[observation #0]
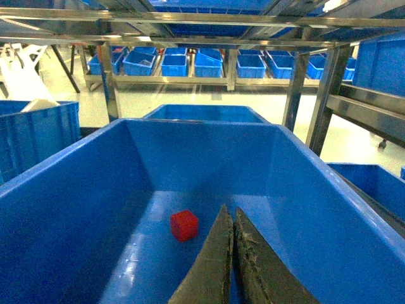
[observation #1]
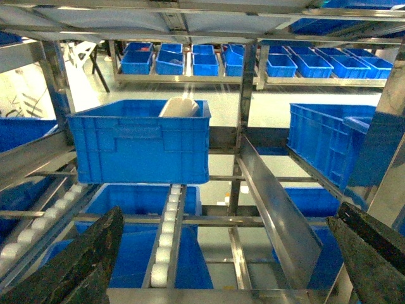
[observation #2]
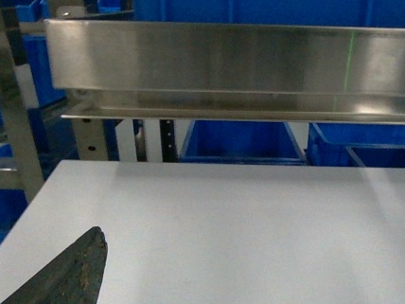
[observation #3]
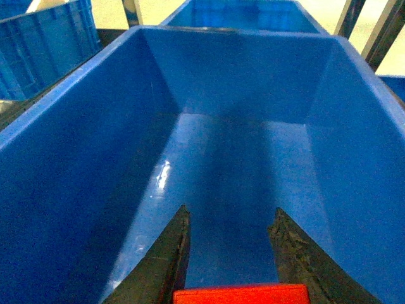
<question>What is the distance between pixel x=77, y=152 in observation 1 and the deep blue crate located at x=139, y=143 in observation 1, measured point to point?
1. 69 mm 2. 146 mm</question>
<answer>2</answer>
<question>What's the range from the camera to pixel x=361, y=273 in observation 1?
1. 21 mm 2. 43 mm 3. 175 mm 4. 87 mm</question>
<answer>4</answer>
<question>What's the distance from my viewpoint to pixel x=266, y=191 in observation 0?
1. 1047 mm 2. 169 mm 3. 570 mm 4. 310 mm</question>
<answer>3</answer>
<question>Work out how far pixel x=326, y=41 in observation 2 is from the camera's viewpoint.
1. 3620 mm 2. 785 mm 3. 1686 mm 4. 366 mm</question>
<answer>4</answer>
